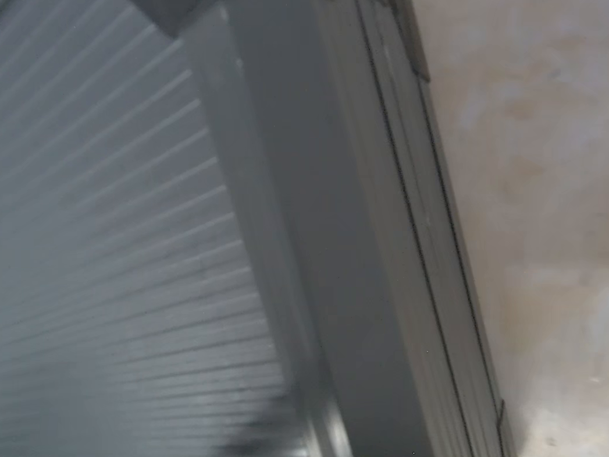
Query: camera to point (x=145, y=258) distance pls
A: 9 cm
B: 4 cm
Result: A: 9 cm
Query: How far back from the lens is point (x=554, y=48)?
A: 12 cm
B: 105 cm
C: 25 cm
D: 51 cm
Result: A: 12 cm
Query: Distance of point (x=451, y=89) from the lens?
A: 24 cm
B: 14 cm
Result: B: 14 cm
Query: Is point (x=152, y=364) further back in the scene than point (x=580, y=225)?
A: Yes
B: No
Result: B: No
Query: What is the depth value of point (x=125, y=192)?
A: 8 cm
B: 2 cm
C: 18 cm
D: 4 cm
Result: A: 8 cm
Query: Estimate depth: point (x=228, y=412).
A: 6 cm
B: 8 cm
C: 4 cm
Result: B: 8 cm
